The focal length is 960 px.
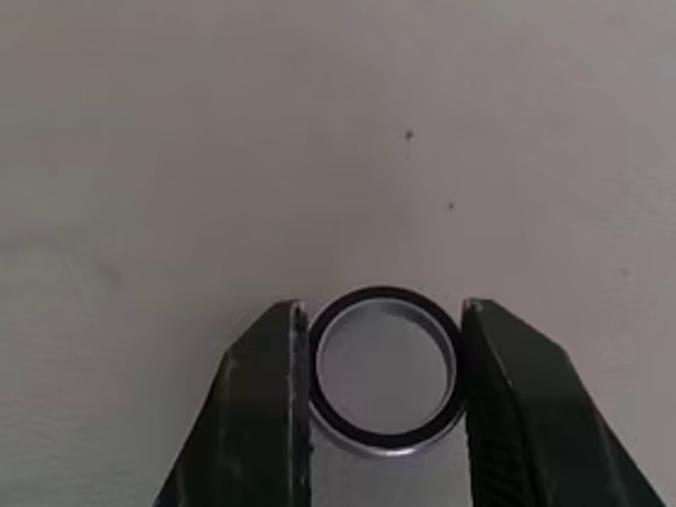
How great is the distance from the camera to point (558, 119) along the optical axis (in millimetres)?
125

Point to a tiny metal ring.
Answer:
(382, 370)

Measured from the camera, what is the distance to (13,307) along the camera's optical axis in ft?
0.351

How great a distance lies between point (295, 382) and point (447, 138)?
4.8 centimetres

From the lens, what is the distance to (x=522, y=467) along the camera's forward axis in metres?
0.077

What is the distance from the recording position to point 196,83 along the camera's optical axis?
11.7 cm

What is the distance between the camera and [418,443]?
0.097m

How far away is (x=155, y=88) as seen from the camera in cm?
11.6

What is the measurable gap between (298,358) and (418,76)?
0.162 feet

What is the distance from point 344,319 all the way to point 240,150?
0.030m

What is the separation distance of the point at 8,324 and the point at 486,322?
53mm

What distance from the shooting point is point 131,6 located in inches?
4.64

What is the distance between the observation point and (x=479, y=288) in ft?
0.383

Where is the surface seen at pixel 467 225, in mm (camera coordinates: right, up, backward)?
(16, 4, -119)

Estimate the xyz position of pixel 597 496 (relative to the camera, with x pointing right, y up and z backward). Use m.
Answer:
(0.019, -0.018, -0.073)
